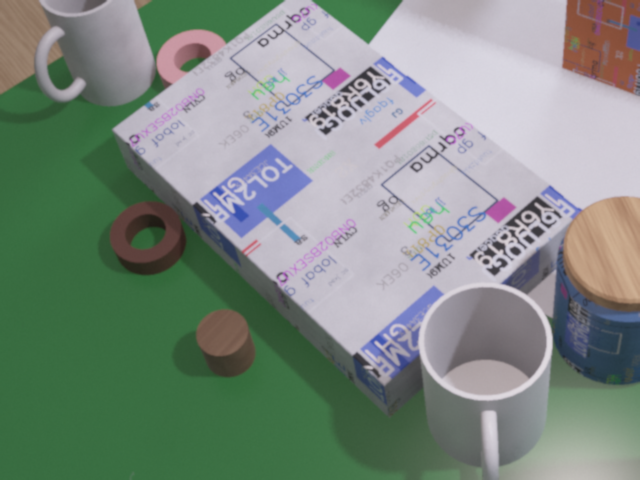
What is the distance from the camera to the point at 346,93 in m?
0.99

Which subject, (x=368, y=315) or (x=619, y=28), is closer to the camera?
(x=368, y=315)

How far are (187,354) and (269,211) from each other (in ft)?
0.40

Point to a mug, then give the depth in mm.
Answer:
(96,51), 1018 mm

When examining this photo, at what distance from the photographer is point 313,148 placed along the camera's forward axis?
96.2 centimetres

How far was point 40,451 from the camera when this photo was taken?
91.5 centimetres

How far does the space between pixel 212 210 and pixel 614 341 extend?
0.30 meters

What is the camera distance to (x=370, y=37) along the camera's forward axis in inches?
42.66

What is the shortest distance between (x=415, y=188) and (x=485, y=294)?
0.432 feet

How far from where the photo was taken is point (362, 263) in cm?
90.4

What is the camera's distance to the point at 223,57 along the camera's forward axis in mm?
1020

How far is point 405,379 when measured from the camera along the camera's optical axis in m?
0.87

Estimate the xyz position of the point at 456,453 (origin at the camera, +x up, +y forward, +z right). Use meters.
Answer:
(-0.144, 0.865, 0.092)

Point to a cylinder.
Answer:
(226, 343)

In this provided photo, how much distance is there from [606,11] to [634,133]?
0.332 feet

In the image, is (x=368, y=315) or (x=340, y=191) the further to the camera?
(x=340, y=191)

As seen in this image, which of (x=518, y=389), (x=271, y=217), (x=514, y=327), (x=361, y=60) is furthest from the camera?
(x=361, y=60)

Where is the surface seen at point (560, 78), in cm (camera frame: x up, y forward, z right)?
(13.0, 103.7, 19.4)

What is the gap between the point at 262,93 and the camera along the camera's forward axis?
3.268 ft
